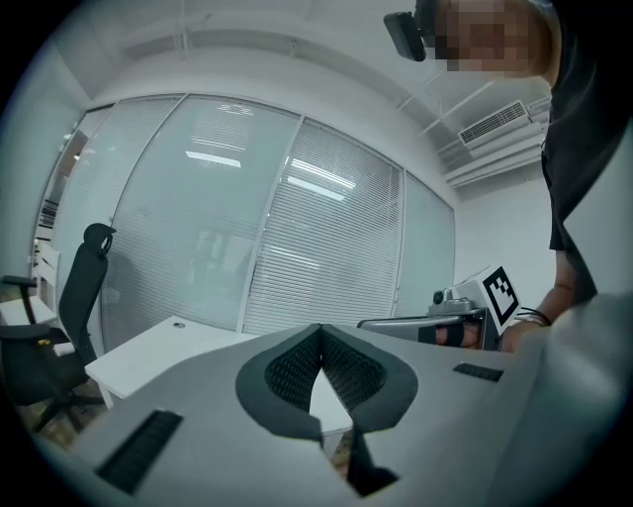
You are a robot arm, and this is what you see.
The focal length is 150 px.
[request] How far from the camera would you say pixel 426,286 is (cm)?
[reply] About 124.4 cm.
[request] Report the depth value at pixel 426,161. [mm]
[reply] About 1461 mm.
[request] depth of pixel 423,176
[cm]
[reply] About 138.7 cm.
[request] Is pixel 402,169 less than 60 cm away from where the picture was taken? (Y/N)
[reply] N.
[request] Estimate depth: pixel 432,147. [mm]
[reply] About 1602 mm.
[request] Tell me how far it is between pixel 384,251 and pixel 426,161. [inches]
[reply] About 58.0 in.
